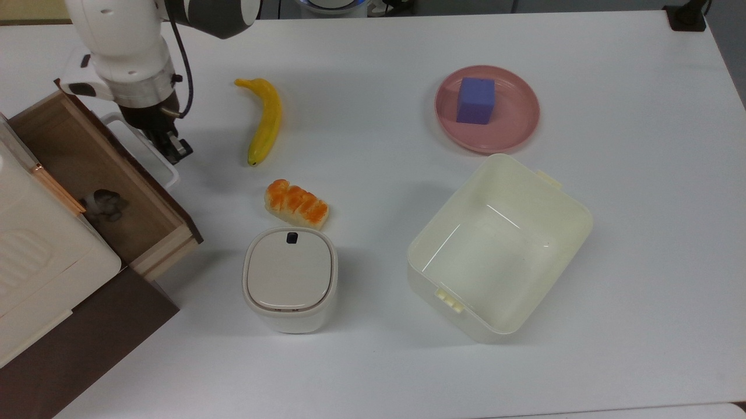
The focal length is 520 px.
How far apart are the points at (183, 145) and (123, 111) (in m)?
0.094
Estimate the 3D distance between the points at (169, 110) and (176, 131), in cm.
4.3
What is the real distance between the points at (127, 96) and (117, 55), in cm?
7.1
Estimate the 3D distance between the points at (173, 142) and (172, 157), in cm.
3.7
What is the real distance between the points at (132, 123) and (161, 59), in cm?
11.9
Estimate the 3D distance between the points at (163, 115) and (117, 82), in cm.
8.5
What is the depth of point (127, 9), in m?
0.525
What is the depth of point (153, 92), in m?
0.629
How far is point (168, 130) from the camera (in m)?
0.707
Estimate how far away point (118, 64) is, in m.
0.577
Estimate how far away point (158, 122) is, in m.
0.684
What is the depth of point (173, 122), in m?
0.706
